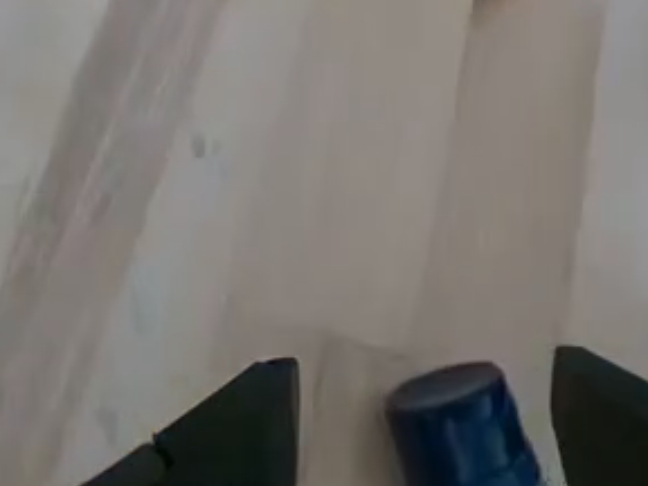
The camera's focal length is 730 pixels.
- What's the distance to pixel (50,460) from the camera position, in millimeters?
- 147 mm
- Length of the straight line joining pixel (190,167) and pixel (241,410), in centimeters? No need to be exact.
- 10 cm
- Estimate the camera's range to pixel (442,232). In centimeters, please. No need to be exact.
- 19 cm
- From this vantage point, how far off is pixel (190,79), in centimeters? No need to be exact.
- 18 cm
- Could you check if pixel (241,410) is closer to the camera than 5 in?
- yep
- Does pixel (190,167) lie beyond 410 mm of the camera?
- nope
